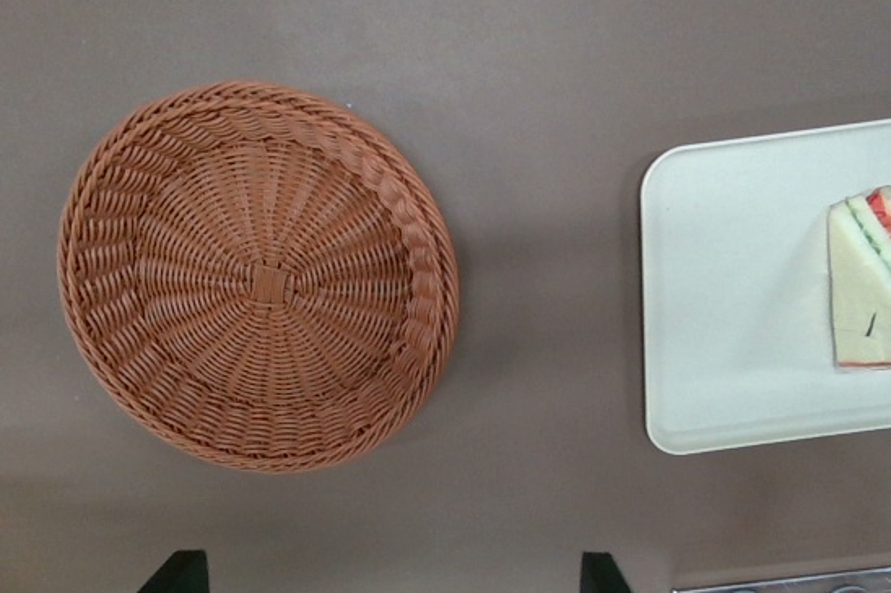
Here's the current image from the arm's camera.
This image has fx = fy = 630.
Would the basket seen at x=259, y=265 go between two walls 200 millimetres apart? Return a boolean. false
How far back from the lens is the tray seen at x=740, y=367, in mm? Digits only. 548
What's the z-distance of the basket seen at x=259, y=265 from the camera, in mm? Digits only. 491
